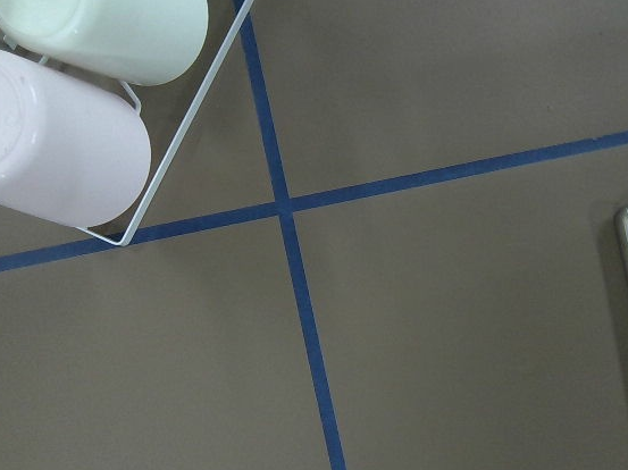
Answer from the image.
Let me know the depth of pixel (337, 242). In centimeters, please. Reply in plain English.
Pixel (337, 242) has a depth from the camera of 37.2cm.
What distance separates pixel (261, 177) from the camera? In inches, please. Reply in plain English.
The depth of pixel (261, 177) is 14.7in.
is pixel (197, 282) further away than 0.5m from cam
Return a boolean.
False
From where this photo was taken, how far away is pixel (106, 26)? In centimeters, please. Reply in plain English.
Pixel (106, 26) is at a depth of 22.7cm.
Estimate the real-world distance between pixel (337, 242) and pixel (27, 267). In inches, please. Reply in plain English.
The distance separating pixel (337, 242) and pixel (27, 267) is roughly 8.3in.
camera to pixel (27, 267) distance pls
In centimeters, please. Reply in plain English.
The z-distance from the camera to pixel (27, 267) is 36.2cm.
